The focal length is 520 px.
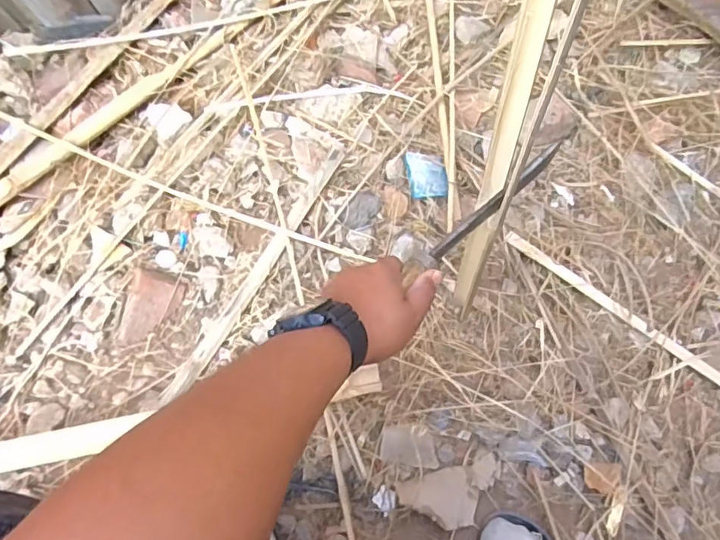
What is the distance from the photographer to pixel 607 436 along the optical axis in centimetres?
62.3

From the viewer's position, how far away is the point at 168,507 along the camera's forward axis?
0.248 m

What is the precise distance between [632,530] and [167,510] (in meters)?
0.567

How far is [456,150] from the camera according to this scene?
753 mm

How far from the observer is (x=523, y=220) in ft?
2.366

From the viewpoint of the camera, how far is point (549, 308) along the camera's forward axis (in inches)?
26.54

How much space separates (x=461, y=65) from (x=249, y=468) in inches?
26.22

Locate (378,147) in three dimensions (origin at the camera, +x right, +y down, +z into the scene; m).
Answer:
(0.028, -0.177, 0.755)

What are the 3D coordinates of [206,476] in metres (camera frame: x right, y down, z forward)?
(-0.074, 0.101, 0.264)

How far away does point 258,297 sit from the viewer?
706 mm

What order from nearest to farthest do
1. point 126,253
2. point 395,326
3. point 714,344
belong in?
1. point 395,326
2. point 714,344
3. point 126,253

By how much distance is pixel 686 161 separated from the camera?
722 millimetres

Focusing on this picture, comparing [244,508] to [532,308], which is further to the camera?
[532,308]

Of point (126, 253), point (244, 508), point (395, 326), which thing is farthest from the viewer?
point (126, 253)

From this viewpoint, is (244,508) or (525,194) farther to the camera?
(525,194)

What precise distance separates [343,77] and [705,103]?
1.757ft

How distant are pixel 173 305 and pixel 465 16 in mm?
603

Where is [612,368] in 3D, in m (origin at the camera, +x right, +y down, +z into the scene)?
(0.325, 0.126, 0.647)

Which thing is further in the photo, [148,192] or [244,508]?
[148,192]

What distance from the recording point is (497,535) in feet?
1.902

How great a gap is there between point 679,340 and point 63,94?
3.008 feet

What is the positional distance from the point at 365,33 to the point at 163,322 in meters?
0.520

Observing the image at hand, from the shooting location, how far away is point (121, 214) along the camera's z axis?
74.4 cm
